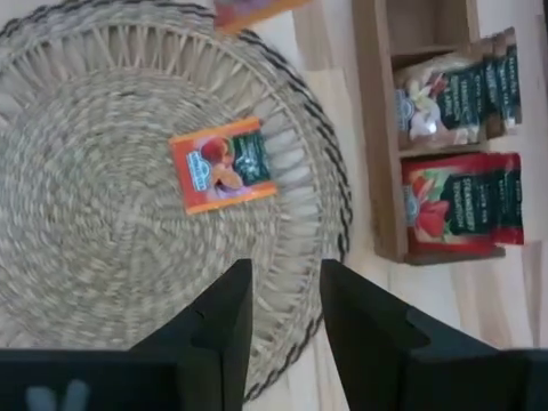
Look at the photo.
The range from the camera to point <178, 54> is 31 centimeters.
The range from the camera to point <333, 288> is 9 centimeters.
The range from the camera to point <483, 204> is 25 centimeters.
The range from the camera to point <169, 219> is 31 centimeters.
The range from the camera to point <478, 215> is 25 centimeters.
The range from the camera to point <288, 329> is 32 centimeters.
